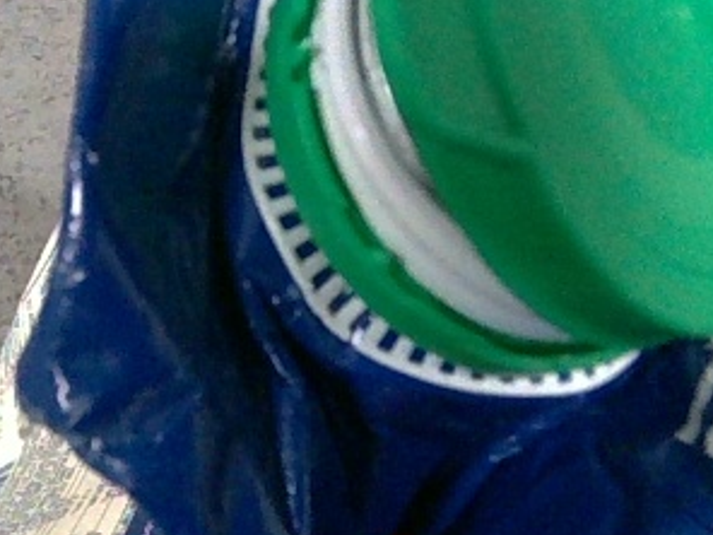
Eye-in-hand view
How far apart are pixel x=620, y=215 and pixel x=75, y=415 in real space, point to point? -> 3.6 cm
If I'm looking through this camera, how far away is pixel x=189, y=179? -> 6.8 cm
In this picture, how far from the camera is pixel x=145, y=468? -> 6.4 cm
What distance separates pixel x=107, y=56 from the camera? -> 6.0 cm
What depth would a depth sensor at the camera report for pixel x=336, y=44? -> 6.2 cm
How far does pixel x=75, y=415 lie from the point of view of this shot? -> 6.2 cm
